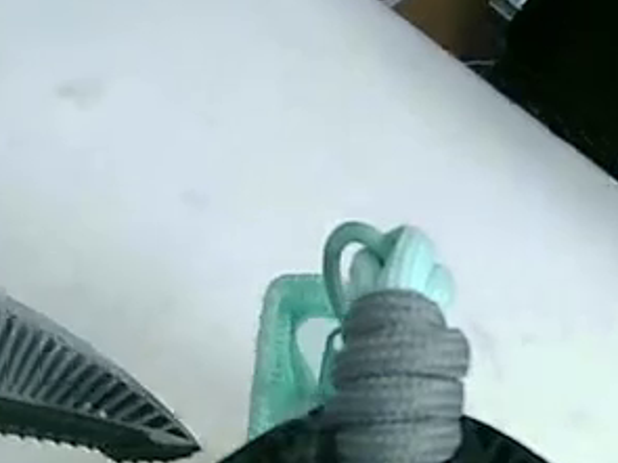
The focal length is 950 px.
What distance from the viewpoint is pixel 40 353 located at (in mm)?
216

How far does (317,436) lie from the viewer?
126mm

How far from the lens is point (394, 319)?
5.21 inches

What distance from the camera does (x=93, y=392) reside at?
22.4cm

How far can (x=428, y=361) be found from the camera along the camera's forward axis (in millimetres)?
127

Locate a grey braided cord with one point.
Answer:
(392, 359)
